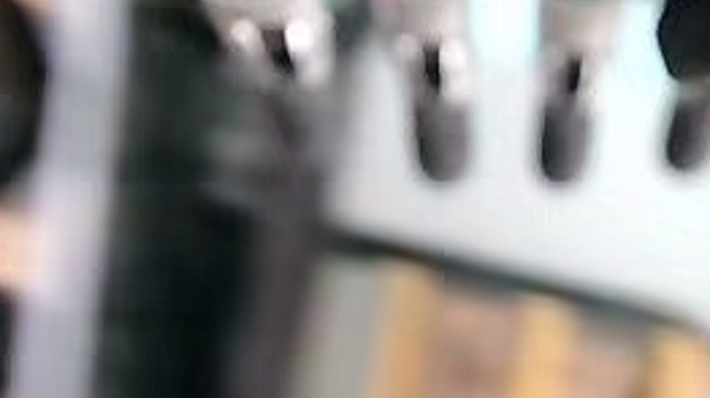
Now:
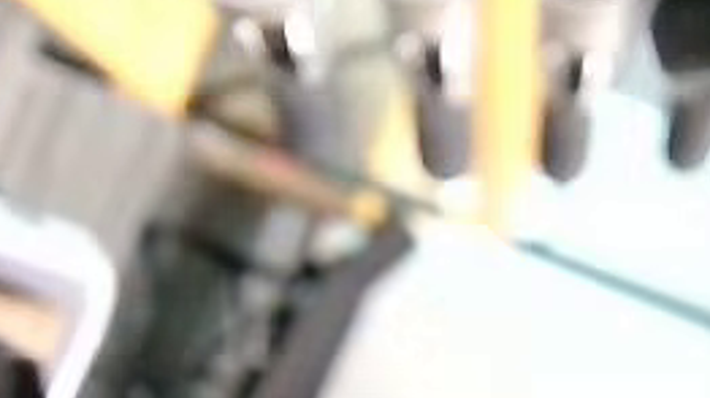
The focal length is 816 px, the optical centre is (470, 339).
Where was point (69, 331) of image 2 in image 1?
[86, 32]
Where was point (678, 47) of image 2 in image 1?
on the gripper
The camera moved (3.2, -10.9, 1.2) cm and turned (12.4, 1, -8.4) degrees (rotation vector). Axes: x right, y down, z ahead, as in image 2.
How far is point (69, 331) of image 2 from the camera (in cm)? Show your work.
In image 1: (86, 32)
Lens distortion: small
Corrected for the turn = (86, 32) rotated by (-12.4, -1, 8.4) degrees = (127, 169)
Shift in y = 169 - 331 = -162 px
Pixels from centre = 169 - 339 = -170 px
Depth = (focal length * move down - pixels from centre * move ahead) / shift = (816 * (-10.9) - (-170) * 1.2) / (-162) = (-8894.4 - (-204)) / (-162) = -8690.4 / (-162) = 53.6 cm
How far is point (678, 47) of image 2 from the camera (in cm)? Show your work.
In image 1: it moves with the camera, so can't triangulate
Depth by eye: about 7.0 cm
